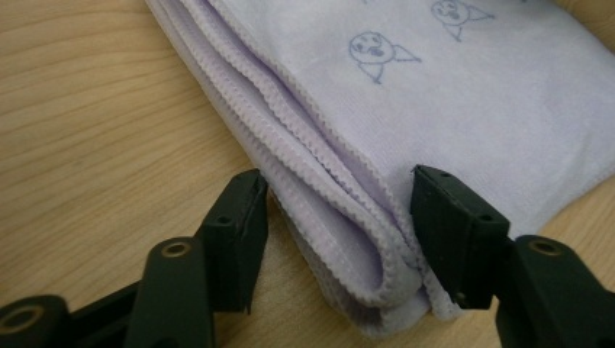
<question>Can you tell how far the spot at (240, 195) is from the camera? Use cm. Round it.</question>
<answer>8 cm.</answer>
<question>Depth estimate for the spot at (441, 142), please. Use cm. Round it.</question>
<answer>10 cm.</answer>
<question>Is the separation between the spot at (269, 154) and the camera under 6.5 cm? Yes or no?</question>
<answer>No.</answer>
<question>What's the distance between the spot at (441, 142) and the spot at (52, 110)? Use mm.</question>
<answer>138 mm.</answer>
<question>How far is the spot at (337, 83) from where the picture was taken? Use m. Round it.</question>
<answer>0.10 m.</answer>
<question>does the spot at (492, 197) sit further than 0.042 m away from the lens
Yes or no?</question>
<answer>Yes.</answer>
